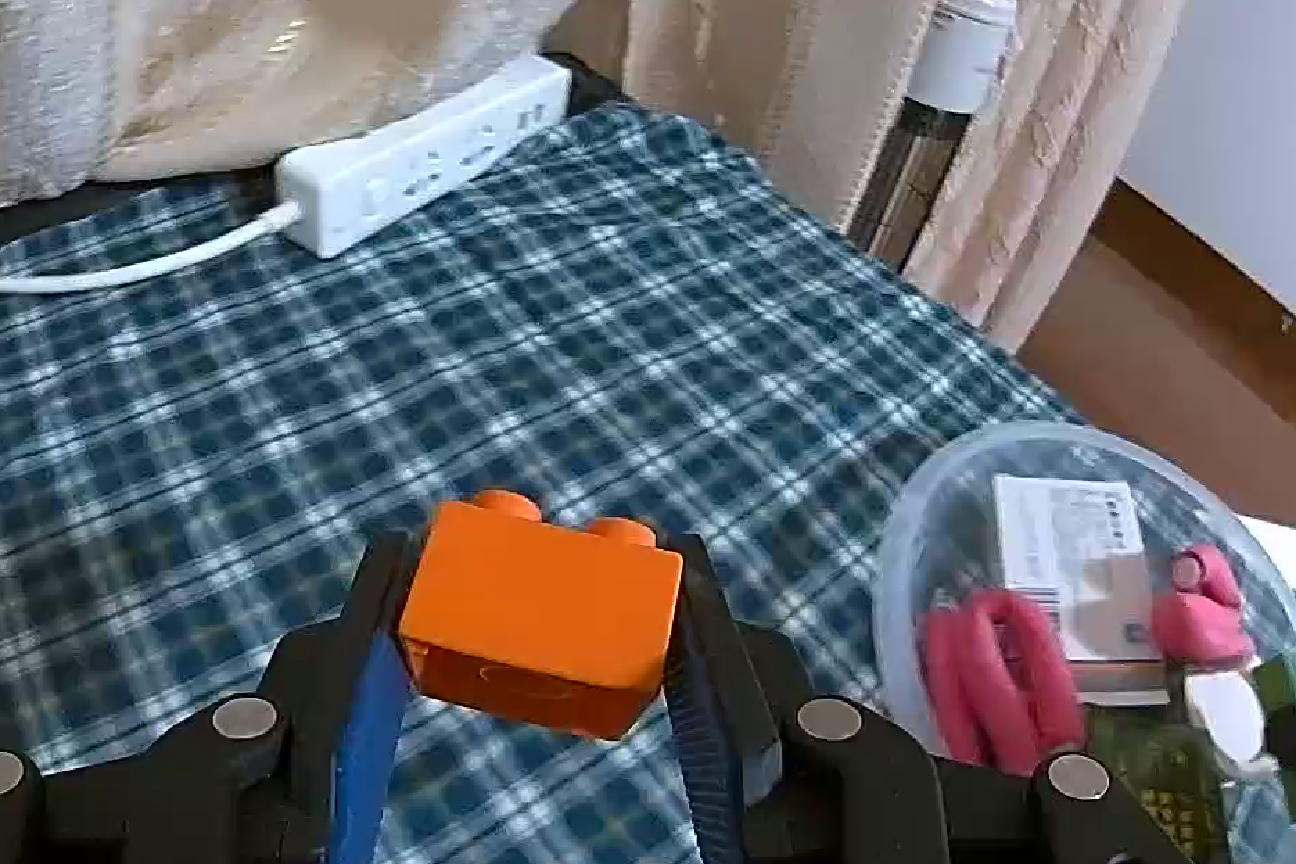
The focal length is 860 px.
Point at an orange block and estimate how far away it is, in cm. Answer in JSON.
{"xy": [531, 621], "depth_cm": 9.5}
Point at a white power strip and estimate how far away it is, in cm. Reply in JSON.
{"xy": [347, 190], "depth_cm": 36.5}
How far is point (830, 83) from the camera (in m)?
0.540
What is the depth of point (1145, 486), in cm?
30.2
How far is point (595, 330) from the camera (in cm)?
36.3
